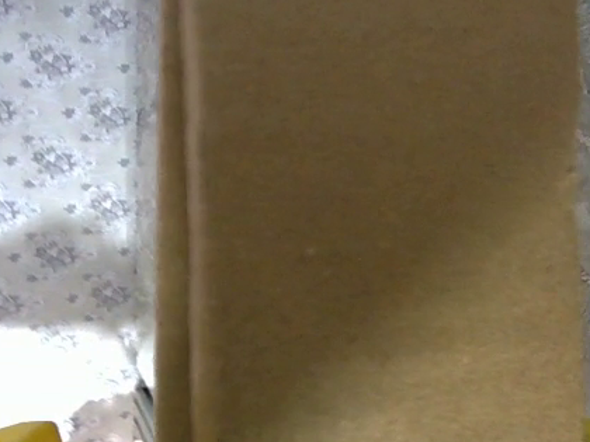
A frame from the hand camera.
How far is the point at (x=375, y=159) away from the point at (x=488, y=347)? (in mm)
27 mm
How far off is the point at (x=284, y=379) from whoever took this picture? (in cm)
6.5 cm
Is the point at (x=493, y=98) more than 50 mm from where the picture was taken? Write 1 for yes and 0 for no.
1
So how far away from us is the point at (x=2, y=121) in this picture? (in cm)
62.8 cm
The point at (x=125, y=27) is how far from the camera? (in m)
0.674 m
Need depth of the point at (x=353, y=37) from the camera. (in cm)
6.8 cm
